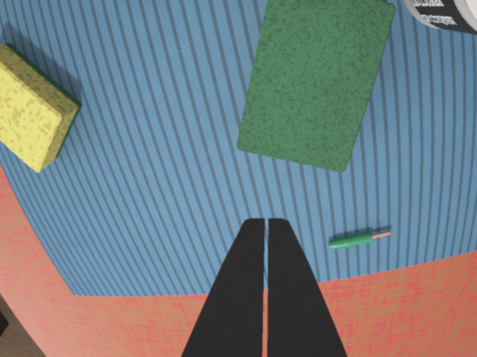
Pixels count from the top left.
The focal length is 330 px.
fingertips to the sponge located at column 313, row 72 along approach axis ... 112 millimetres.
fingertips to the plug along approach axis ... 132 millimetres.
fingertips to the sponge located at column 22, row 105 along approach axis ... 120 millimetres.
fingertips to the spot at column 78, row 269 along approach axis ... 147 millimetres.
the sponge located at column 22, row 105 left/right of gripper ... Left.
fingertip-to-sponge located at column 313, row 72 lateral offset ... Right by 26 millimetres.
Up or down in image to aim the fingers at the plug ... Down.
